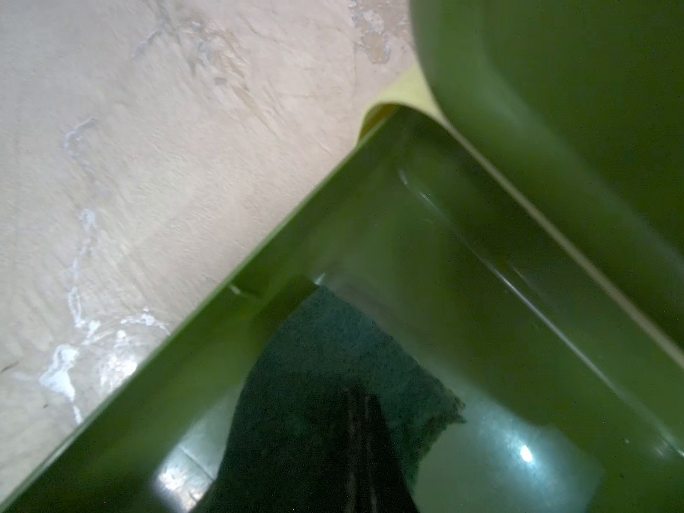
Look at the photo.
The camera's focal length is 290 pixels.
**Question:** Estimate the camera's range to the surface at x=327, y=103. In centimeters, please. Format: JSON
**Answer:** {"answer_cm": 14.5}

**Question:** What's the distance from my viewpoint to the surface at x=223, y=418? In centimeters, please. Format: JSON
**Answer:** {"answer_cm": 10.9}

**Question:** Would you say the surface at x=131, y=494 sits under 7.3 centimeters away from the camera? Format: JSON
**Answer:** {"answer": false}

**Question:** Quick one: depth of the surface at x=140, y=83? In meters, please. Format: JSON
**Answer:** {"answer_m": 0.135}

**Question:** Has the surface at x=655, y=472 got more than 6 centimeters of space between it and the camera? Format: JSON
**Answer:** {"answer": true}

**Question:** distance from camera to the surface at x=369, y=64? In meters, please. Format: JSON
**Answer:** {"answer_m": 0.152}

